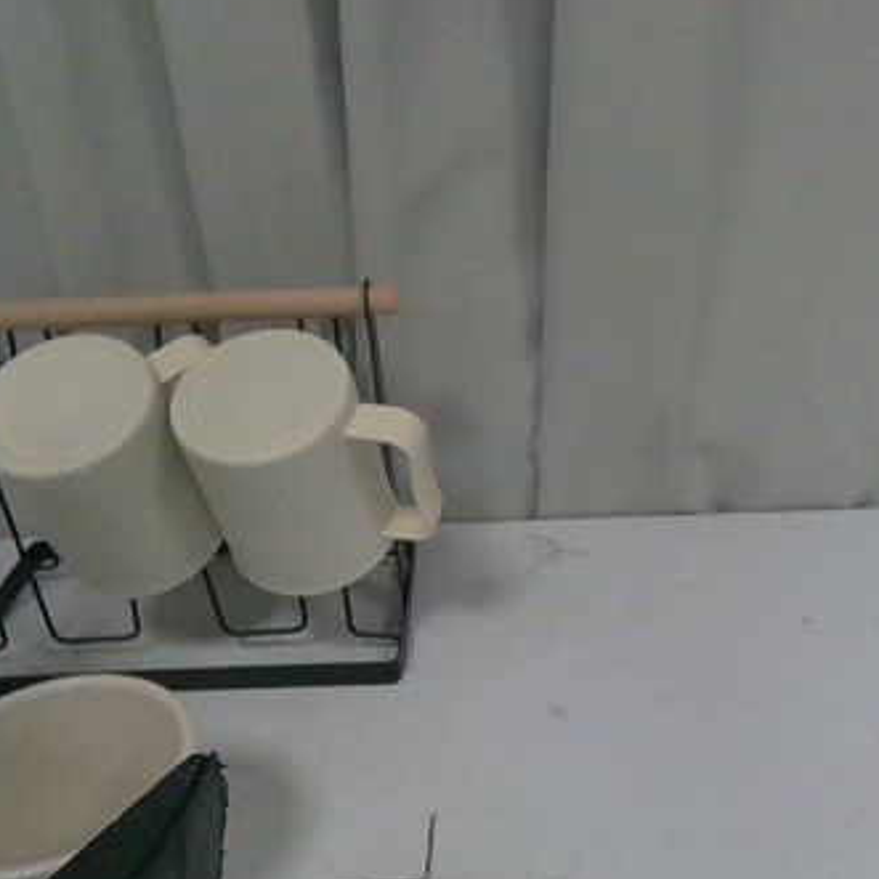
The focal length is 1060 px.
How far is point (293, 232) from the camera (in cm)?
51.8
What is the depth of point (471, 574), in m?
0.60
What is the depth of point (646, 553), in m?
0.61
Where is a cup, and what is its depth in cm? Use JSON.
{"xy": [280, 442], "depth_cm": 41.7}
